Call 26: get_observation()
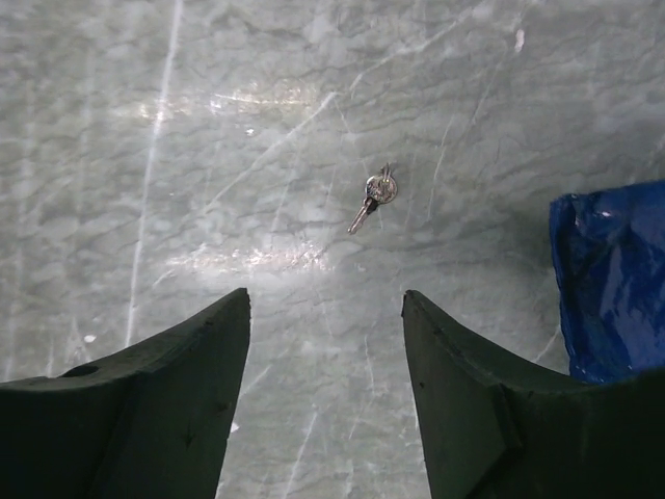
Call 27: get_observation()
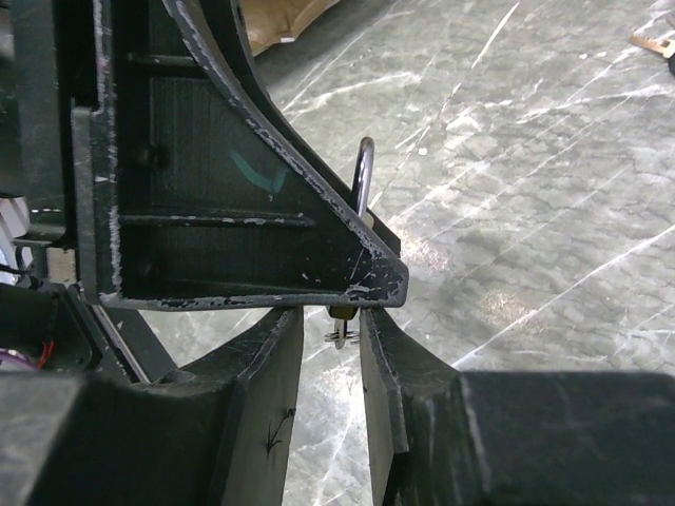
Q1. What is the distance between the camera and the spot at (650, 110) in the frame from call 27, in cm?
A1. 24.6

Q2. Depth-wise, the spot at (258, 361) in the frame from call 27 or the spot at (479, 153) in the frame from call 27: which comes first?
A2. spot at (258, 361) in the frame from call 27

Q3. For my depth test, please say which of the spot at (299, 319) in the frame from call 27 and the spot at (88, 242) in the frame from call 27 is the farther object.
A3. spot at (299, 319) in the frame from call 27

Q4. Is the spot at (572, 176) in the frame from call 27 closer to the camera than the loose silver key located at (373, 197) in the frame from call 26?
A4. No

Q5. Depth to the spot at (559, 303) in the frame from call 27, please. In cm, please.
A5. 23.3

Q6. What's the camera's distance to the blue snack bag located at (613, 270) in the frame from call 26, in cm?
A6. 15.6

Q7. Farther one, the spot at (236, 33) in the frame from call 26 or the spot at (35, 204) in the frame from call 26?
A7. spot at (35, 204) in the frame from call 26

